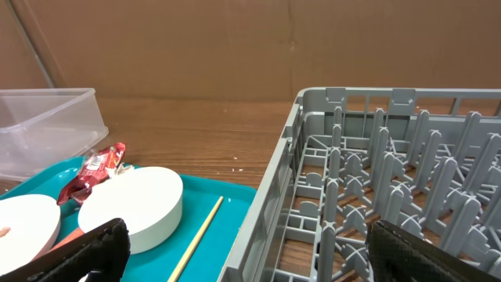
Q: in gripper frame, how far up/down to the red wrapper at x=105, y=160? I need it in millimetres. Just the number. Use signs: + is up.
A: -136
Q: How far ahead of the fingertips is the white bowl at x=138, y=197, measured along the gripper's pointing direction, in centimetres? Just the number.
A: 17.8
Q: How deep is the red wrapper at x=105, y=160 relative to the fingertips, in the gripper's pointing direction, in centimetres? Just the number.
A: 29.8
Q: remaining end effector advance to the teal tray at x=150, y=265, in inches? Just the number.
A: 4.8
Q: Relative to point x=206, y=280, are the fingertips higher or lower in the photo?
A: higher
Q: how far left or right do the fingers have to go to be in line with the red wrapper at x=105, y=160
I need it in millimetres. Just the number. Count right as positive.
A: -242
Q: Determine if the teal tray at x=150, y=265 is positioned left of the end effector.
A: yes
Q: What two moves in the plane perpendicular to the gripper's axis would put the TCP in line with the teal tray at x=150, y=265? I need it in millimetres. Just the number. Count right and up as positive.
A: -108, -168
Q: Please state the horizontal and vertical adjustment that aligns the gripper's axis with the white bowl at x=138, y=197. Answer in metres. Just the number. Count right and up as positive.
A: -0.135, -0.120
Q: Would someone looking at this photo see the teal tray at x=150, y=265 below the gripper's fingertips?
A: yes
